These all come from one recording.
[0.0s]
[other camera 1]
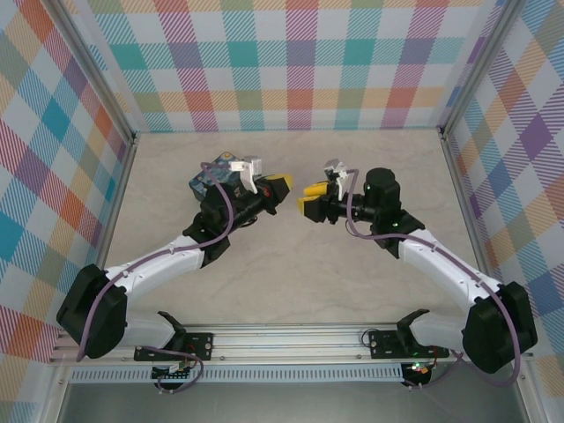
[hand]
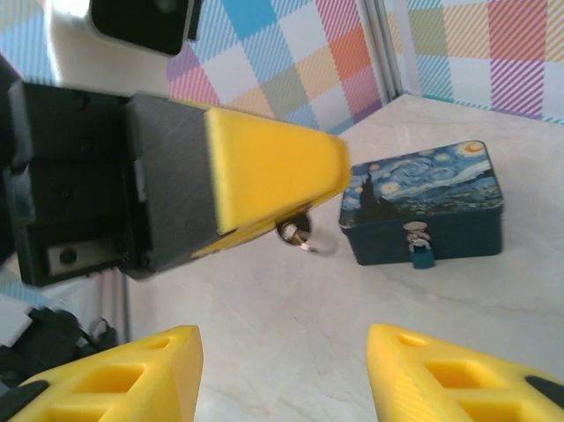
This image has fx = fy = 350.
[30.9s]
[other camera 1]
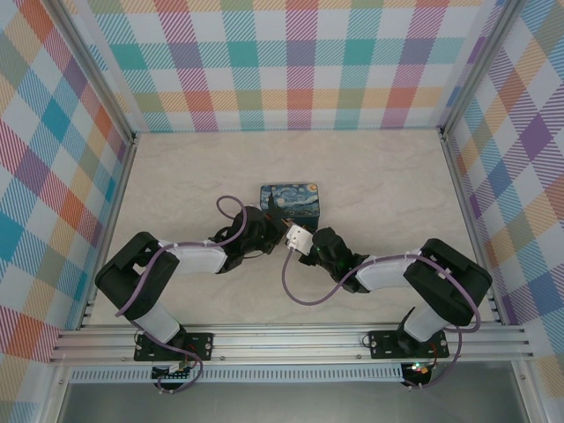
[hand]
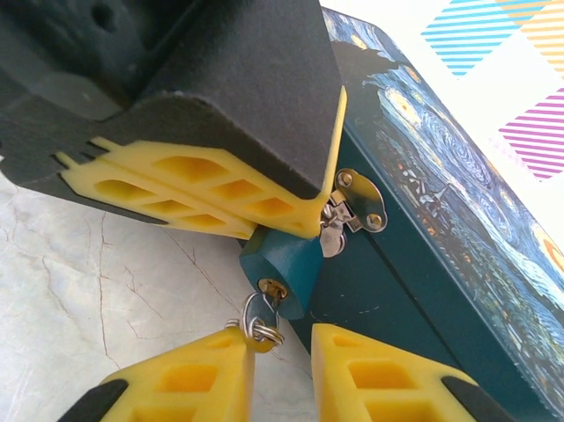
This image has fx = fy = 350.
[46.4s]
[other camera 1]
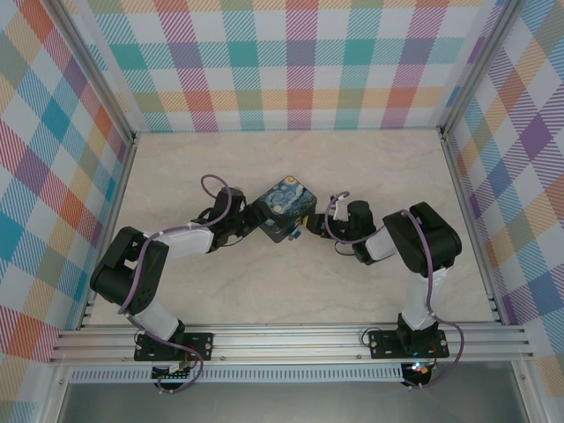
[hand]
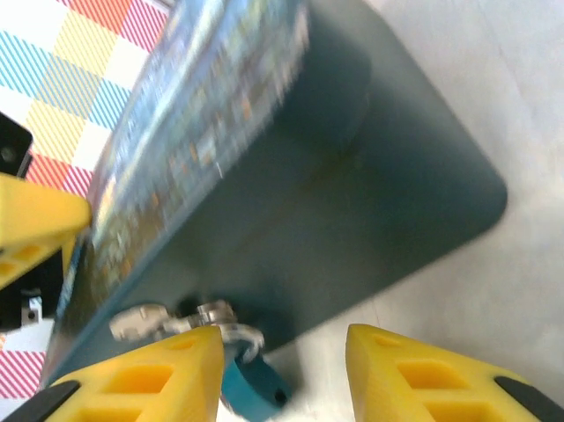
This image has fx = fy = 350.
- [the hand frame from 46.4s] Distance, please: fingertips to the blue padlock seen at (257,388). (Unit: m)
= 0.04
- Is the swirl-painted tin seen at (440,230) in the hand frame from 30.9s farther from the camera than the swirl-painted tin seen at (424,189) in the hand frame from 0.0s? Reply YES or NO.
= NO
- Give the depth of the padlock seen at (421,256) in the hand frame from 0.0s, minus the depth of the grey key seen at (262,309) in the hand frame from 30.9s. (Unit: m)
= 0.31
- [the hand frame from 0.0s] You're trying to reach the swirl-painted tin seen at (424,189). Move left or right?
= right
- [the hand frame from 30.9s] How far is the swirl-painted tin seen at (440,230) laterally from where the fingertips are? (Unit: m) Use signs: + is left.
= -0.05
